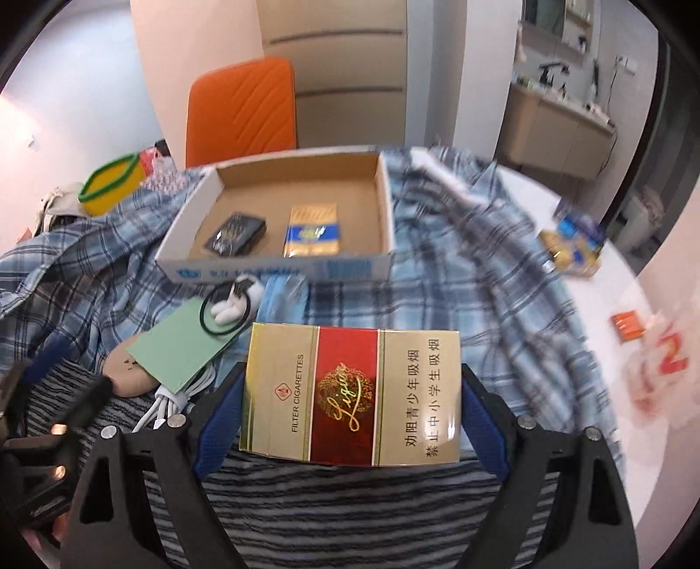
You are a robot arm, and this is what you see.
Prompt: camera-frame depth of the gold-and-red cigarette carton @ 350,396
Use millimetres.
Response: Roughly 97 millimetres.

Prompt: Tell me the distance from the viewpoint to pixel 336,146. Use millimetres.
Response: Roughly 1011 millimetres.

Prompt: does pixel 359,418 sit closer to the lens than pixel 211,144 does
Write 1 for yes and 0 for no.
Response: 1

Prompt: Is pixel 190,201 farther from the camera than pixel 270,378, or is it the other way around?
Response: Pixel 190,201.

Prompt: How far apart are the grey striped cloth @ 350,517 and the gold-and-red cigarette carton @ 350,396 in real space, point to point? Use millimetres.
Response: Roughly 77 millimetres.

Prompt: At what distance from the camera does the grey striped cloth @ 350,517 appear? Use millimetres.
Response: Roughly 103 millimetres.

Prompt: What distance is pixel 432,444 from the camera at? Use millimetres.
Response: Roughly 87 millimetres.

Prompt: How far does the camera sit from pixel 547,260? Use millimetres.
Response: Roughly 240 millimetres.

